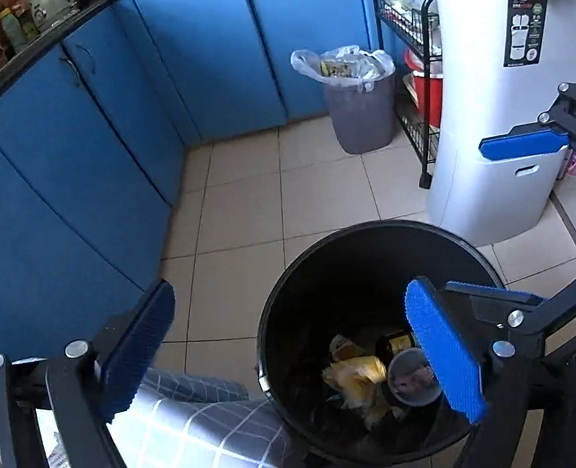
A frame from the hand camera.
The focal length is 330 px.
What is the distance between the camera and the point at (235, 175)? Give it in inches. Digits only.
47.4

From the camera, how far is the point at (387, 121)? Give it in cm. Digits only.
101.7

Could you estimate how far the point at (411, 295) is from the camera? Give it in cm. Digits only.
10.9

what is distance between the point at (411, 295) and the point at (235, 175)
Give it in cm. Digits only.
114.8

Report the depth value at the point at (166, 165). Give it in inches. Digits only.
44.4

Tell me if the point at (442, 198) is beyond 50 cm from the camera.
yep

